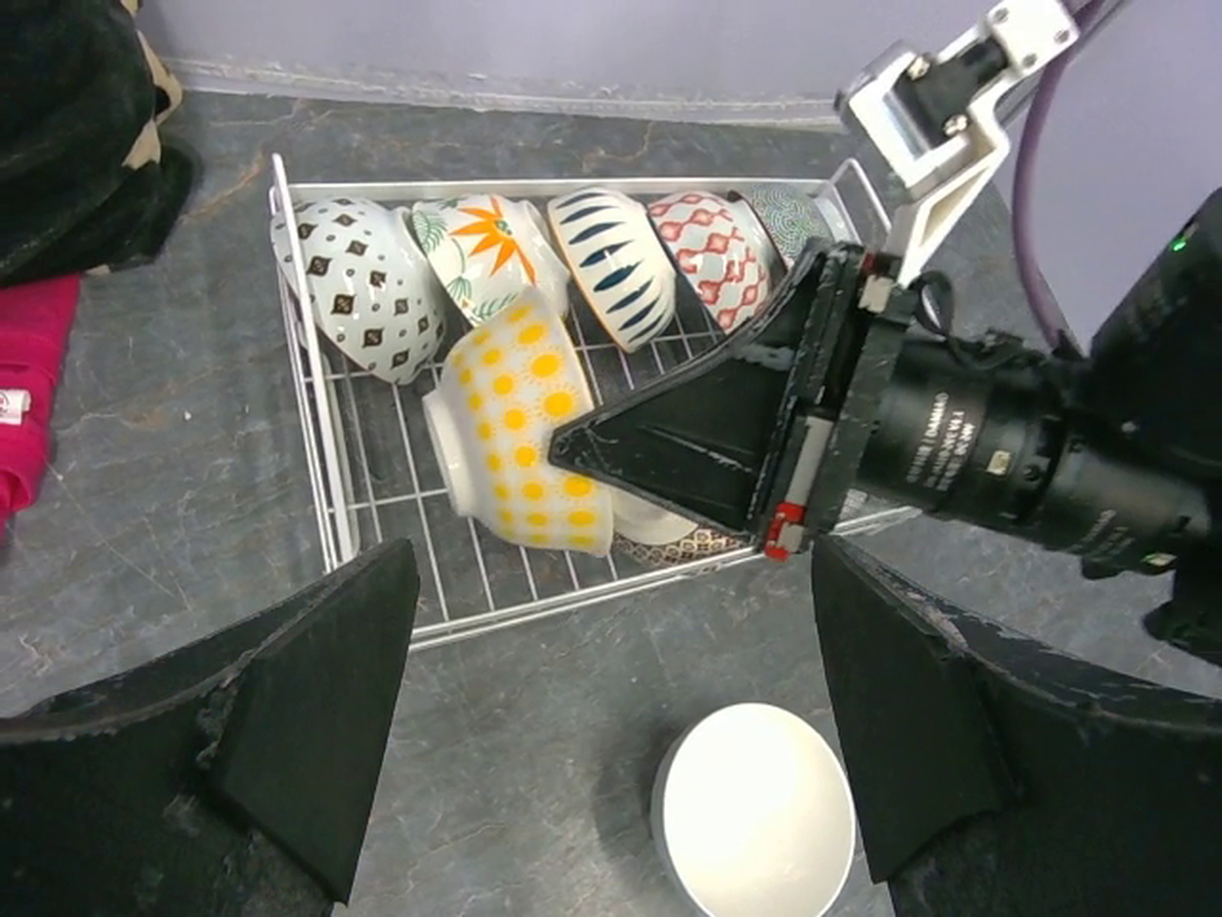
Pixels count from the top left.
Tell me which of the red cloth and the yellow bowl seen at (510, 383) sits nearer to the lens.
yellow bowl
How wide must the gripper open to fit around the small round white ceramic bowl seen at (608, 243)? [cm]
6
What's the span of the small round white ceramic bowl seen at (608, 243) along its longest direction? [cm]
10
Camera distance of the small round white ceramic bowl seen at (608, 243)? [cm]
44
